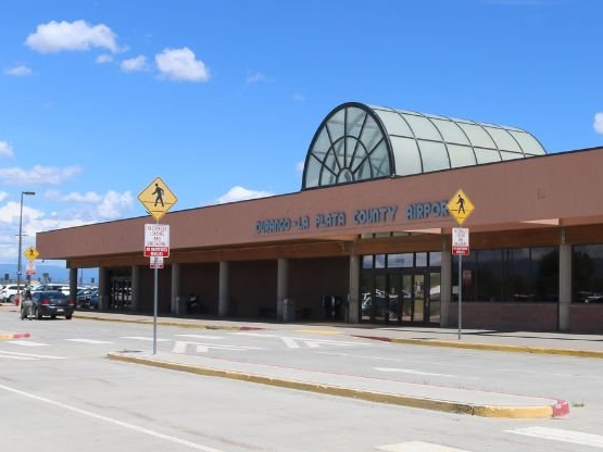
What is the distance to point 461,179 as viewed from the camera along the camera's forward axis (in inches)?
1218

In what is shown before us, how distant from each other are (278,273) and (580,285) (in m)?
18.8

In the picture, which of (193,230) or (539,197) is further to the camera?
(193,230)

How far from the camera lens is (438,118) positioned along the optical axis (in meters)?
47.7

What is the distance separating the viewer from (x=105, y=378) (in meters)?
17.5

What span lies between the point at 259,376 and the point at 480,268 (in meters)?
19.0

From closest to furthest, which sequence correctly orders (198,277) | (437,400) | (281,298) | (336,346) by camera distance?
(437,400) < (336,346) < (281,298) < (198,277)

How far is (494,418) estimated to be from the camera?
11505 millimetres

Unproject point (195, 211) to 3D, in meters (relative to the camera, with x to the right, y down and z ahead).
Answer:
(-5.40, -0.75, 48.63)

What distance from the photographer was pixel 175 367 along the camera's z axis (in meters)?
19.6

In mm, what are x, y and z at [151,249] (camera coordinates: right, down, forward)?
(-3536, 553, 22672)

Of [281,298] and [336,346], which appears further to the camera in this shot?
[281,298]

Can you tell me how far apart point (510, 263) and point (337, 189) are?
795cm

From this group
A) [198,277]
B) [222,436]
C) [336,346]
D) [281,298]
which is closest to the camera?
[222,436]

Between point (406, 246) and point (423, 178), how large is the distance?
5301mm

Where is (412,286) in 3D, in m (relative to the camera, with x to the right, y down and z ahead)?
(4.42, 2.41, 37.43)

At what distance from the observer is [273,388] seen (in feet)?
51.3

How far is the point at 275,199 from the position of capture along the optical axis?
1634 inches

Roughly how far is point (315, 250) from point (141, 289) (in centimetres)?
2443

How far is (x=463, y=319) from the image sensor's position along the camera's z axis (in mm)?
34607

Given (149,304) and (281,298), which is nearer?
(281,298)

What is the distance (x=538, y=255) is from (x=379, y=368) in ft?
46.6

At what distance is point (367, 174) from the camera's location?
148 feet
